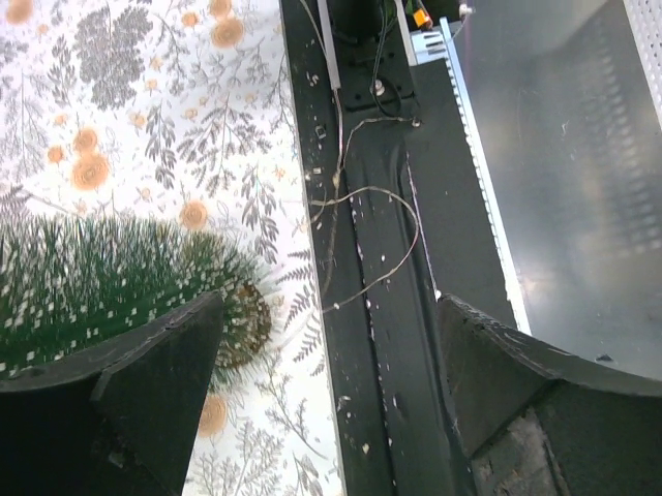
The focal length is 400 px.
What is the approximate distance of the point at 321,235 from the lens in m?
0.383

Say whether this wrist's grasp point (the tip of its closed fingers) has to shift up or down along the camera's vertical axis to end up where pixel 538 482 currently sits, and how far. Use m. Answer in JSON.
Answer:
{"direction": "down", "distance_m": 0.026}

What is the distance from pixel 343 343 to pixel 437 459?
0.117m

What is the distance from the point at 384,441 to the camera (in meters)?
0.331

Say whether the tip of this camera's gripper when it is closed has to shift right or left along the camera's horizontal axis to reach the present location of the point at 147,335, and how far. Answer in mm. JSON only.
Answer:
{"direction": "left", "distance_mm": 44}

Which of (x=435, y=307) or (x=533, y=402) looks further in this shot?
(x=435, y=307)

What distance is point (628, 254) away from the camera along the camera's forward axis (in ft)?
1.082

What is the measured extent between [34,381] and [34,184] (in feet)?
1.604

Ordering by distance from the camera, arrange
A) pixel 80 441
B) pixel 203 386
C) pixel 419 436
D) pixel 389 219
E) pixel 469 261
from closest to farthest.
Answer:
pixel 80 441
pixel 203 386
pixel 419 436
pixel 469 261
pixel 389 219

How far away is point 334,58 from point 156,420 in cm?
41.4

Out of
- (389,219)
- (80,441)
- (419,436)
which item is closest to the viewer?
(80,441)

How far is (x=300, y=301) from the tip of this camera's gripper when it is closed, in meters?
0.221

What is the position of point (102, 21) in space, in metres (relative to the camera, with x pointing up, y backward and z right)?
(0.288, -0.497, -0.286)

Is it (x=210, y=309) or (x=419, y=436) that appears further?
(x=419, y=436)

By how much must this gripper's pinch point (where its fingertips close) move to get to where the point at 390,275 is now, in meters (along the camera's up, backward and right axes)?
(-0.002, -0.211, 0.054)

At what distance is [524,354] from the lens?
0.088m

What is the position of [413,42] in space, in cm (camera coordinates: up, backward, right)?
(21.6, -41.4, 8.3)

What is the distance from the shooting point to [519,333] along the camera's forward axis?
0.104 meters

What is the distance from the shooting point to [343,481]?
0.327 m

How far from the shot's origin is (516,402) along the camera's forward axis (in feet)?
0.281

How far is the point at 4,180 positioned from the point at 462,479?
0.564 m

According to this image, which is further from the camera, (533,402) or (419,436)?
(419,436)

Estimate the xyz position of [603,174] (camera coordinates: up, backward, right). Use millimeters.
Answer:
(68, -349, 237)

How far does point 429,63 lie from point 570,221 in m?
0.204

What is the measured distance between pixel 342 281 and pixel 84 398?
306 mm

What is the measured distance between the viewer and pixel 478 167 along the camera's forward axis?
1.211ft

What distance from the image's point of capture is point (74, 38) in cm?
49.7
